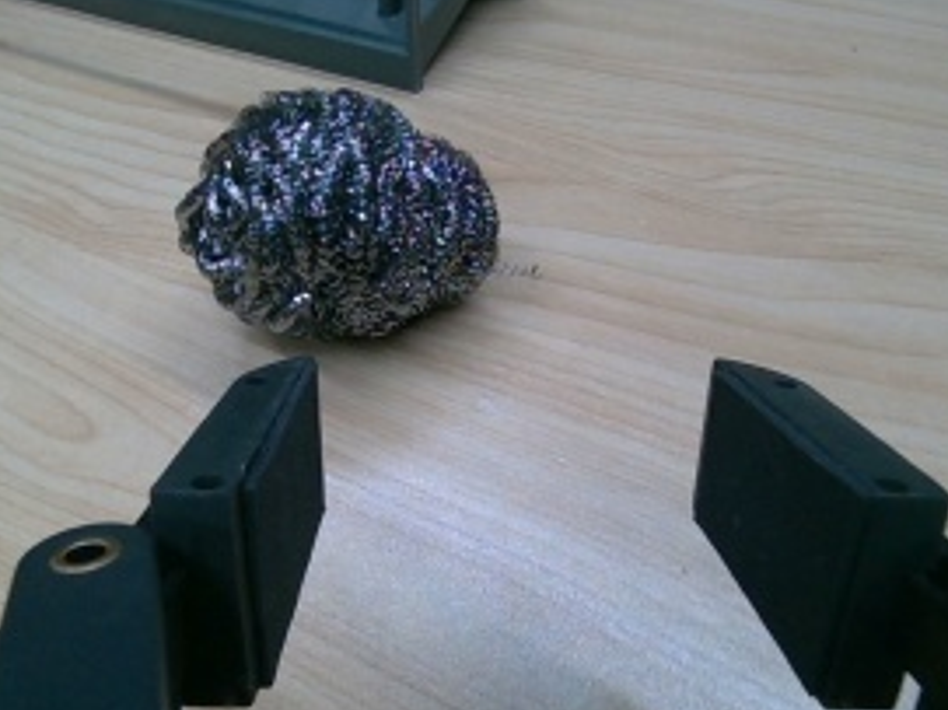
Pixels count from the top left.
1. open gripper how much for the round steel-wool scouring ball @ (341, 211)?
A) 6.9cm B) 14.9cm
A) 6.9cm
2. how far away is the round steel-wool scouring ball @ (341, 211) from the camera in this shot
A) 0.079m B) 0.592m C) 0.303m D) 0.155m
D) 0.155m
